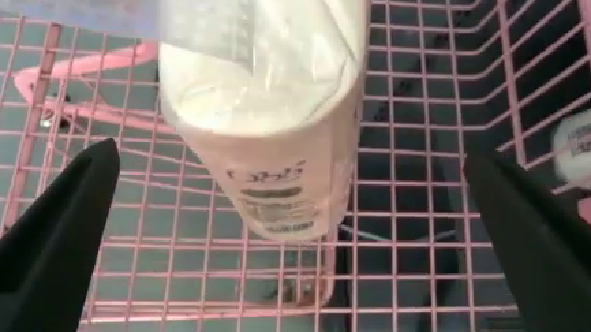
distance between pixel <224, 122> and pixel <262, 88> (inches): 0.6
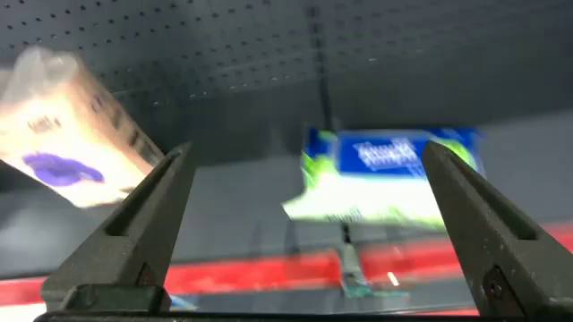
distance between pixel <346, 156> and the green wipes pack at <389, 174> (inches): 1.8
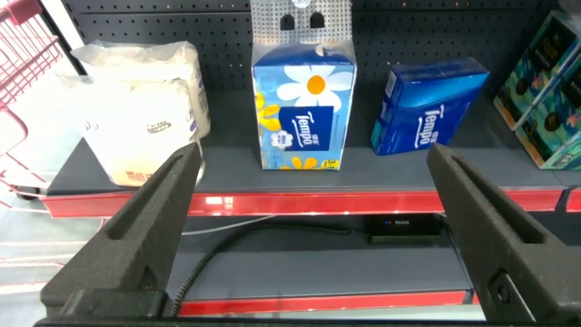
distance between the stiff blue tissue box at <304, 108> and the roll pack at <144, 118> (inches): 8.5
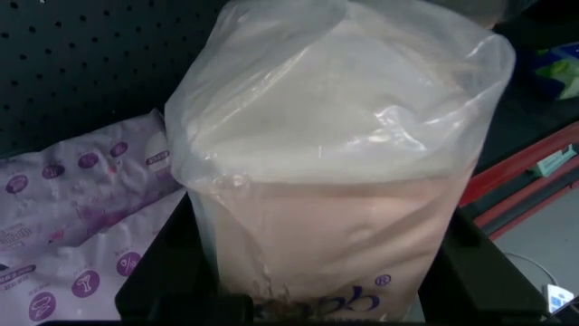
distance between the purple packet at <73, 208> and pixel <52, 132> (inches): 4.1
